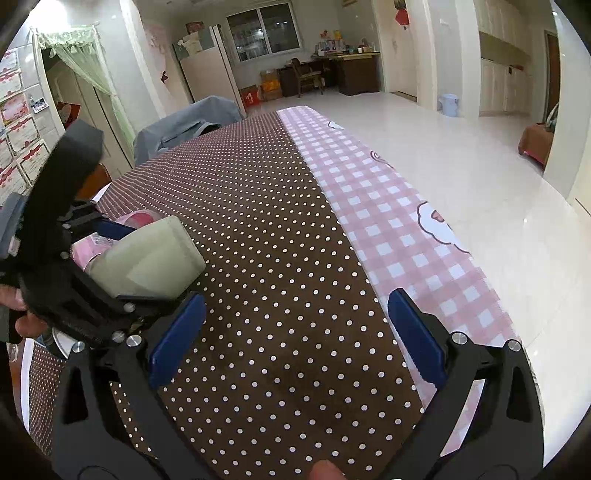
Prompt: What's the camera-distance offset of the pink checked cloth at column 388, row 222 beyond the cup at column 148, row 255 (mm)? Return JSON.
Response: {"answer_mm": 62}

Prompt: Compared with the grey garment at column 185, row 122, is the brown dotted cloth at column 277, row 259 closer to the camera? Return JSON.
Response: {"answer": true}

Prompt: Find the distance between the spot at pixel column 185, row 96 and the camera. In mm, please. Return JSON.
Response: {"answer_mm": 2663}

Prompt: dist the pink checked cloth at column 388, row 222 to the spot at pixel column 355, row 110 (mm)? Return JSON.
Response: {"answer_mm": 2840}

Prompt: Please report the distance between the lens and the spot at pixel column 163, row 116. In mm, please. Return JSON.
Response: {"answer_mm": 1789}

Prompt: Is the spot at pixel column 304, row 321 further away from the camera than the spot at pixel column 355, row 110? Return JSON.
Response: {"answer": false}

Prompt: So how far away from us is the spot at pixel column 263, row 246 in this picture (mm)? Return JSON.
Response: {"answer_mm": 218}

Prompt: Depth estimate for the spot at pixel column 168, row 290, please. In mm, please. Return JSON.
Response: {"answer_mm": 156}

